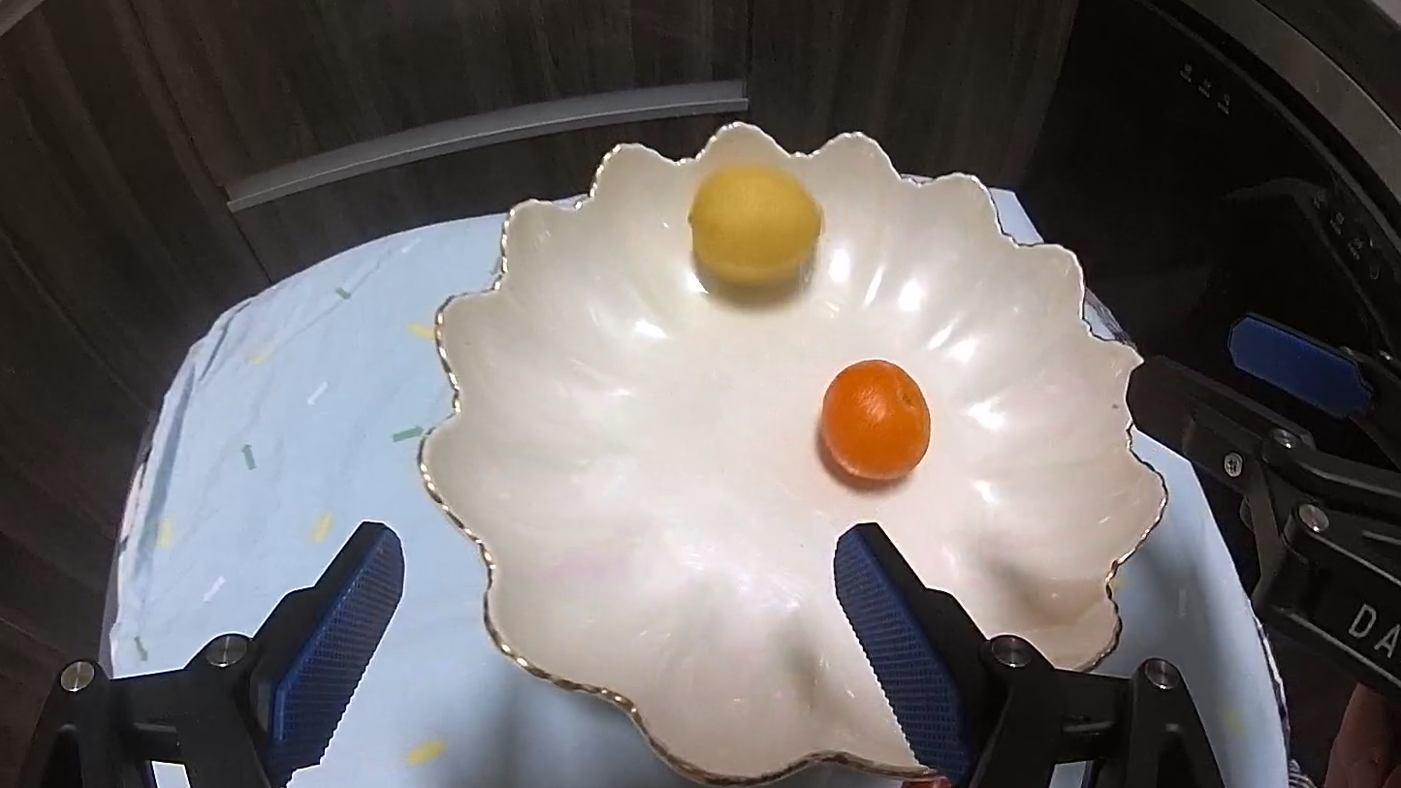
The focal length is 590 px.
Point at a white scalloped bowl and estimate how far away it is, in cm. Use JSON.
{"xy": [627, 458], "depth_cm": 24.7}
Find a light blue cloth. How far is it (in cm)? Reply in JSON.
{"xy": [294, 419], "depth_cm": 27.3}
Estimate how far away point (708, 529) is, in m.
0.224
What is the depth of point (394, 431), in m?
0.266
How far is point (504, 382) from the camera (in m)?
0.231
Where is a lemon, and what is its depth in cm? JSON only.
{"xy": [751, 213], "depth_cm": 25.3}
